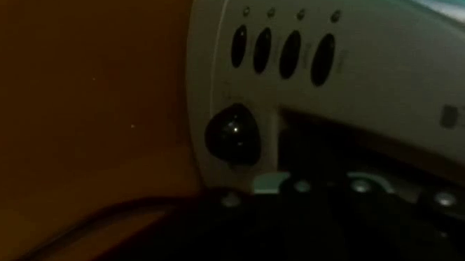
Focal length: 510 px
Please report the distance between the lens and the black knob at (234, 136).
8.0in
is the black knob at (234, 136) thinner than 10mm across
no
